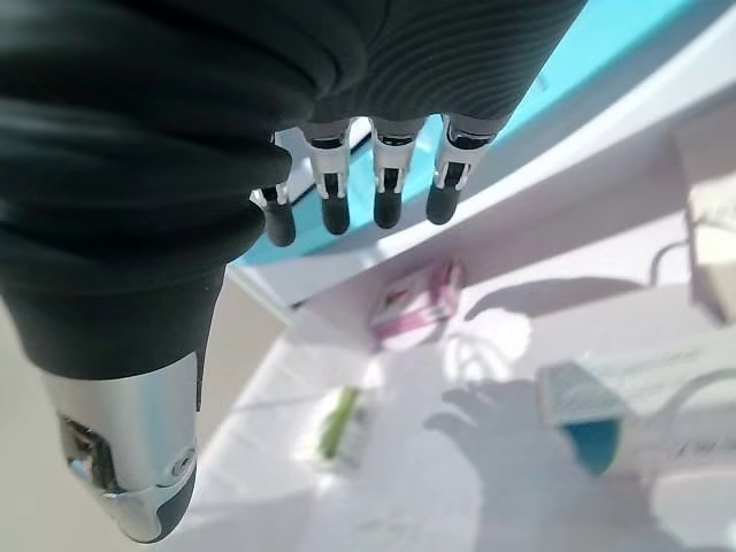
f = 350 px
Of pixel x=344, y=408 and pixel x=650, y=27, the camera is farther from pixel x=344, y=408.
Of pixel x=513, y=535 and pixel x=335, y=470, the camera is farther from pixel x=335, y=470.
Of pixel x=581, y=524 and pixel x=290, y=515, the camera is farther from pixel x=290, y=515.
